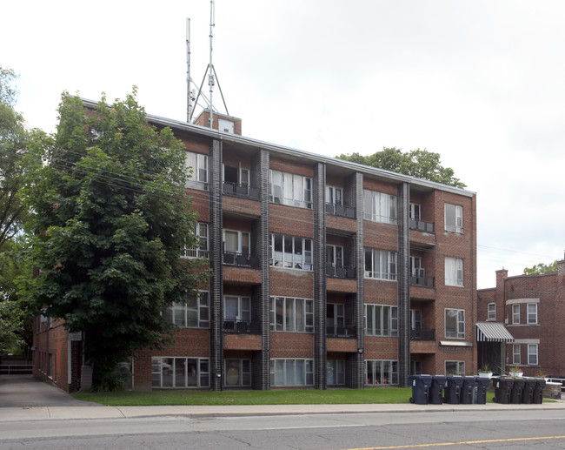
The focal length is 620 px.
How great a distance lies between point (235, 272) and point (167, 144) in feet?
25.5

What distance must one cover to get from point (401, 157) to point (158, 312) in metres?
32.5

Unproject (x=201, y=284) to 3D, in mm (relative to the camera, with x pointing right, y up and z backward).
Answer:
(-3516, -2557, -26812)

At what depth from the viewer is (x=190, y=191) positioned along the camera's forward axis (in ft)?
93.5

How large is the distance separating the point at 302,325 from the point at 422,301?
965 centimetres

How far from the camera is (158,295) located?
70.8ft

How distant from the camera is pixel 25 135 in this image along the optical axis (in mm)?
32250

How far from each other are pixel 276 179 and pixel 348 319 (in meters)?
8.71

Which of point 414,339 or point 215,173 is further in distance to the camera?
point 414,339

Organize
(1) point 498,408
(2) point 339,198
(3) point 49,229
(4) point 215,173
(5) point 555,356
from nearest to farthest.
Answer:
(3) point 49,229
(1) point 498,408
(4) point 215,173
(2) point 339,198
(5) point 555,356

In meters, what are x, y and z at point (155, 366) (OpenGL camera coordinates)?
(-5.63, -6.26, -27.41)

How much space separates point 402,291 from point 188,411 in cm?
1985

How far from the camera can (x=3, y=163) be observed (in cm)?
3303

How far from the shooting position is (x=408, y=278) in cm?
3588

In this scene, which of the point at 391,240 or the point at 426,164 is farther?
the point at 426,164

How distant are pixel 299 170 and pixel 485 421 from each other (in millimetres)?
17504

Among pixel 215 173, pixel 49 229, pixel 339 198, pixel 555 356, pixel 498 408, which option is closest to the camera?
pixel 49 229

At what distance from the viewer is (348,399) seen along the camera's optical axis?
25.1 metres

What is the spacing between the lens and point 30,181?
22.4m

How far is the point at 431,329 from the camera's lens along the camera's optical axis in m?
37.1

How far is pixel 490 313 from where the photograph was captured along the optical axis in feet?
163

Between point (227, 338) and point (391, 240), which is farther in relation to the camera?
point (391, 240)

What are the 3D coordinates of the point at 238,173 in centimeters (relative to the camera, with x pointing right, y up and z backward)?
(-224, 262, -3166)
